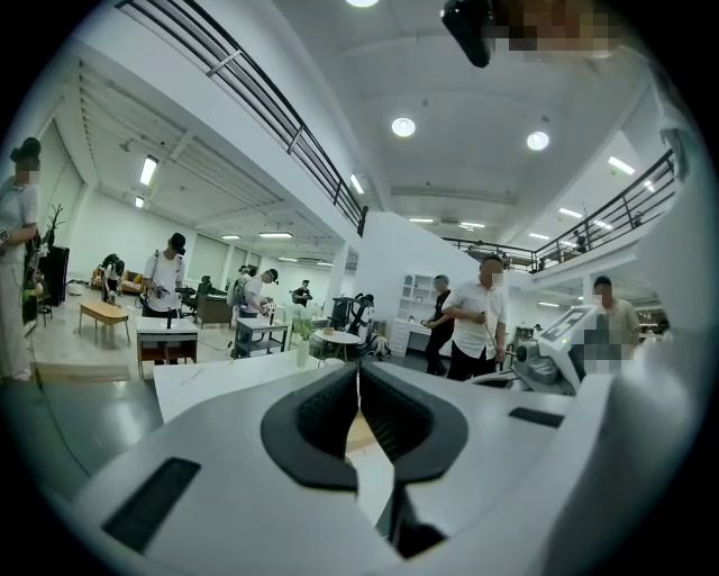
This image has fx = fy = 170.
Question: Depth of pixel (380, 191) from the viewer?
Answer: 571 centimeters

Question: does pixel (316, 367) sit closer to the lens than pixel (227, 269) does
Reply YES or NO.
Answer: YES

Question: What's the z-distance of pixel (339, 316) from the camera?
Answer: 312 centimeters

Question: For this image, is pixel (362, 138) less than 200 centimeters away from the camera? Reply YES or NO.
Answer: NO

